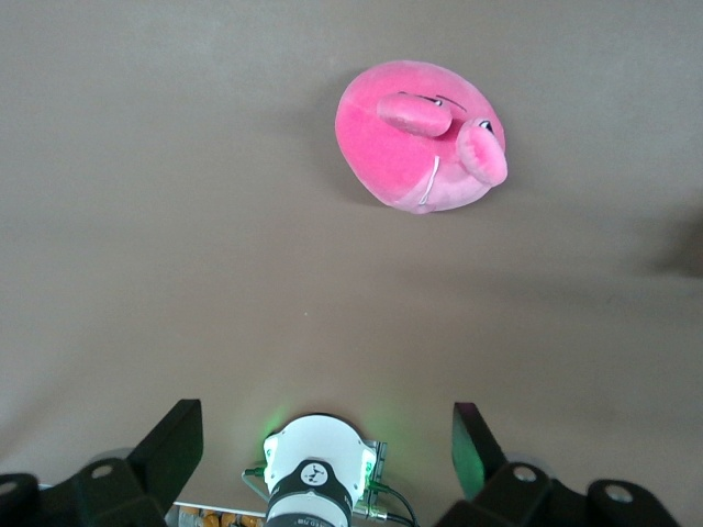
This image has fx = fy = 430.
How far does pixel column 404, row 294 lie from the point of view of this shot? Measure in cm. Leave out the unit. 59.7
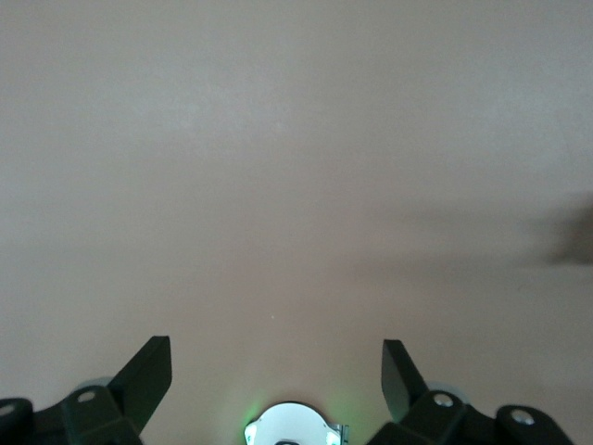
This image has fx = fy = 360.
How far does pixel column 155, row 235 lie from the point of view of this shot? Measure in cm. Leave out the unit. 64.2
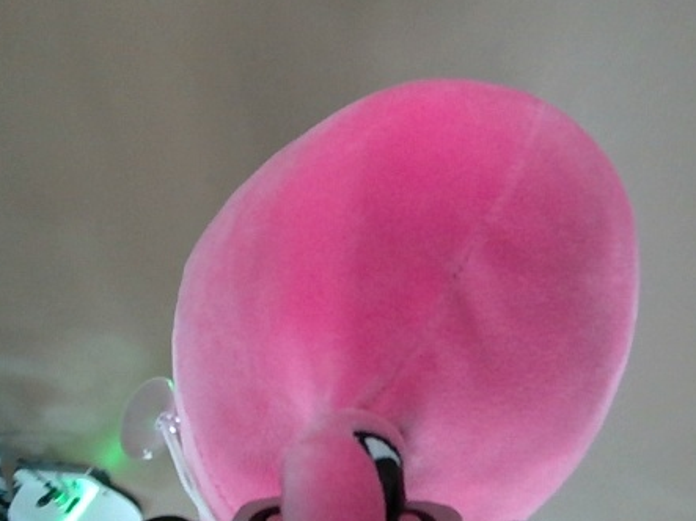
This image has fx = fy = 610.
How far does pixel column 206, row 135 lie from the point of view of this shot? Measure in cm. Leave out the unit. 54.1
